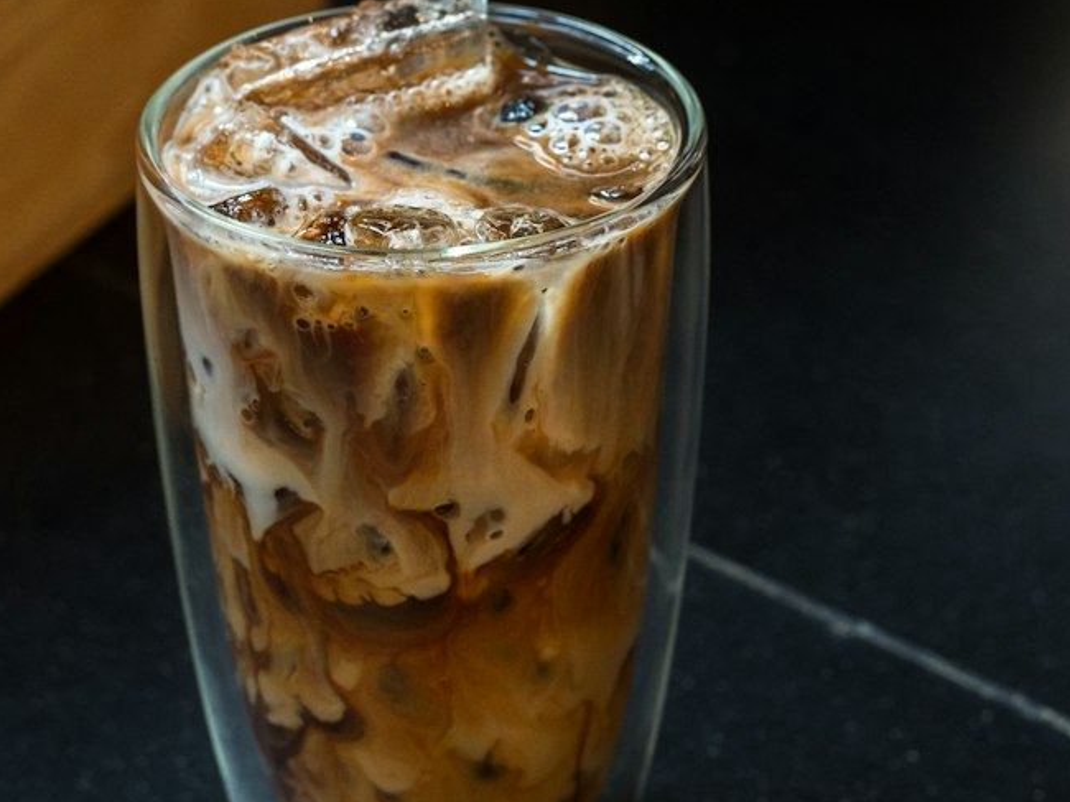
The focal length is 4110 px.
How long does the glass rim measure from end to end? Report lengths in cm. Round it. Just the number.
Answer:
8
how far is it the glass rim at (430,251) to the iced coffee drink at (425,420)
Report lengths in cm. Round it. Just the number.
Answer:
3
